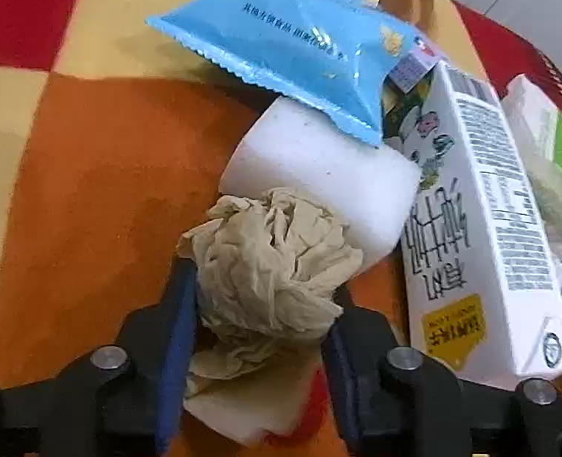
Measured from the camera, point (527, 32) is 0.847 meters away.
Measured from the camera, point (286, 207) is 0.113 meters away.
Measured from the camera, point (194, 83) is 0.168 meters away.
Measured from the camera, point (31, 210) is 0.122 meters away.
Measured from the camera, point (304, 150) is 0.137 meters away.
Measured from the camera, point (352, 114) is 0.148 meters away.
